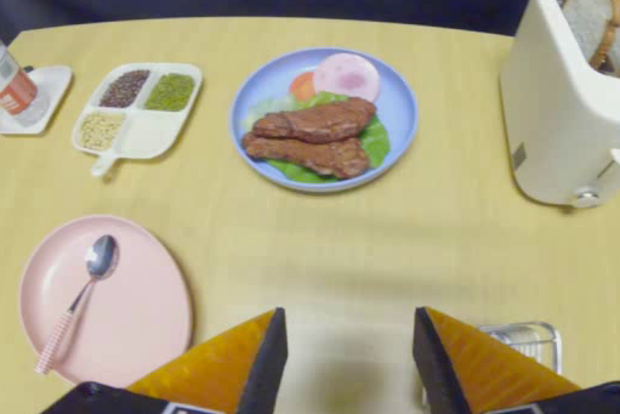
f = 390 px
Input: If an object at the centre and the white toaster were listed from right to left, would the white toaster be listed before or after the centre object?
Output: Before
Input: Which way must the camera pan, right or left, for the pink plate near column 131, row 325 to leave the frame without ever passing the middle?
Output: Right
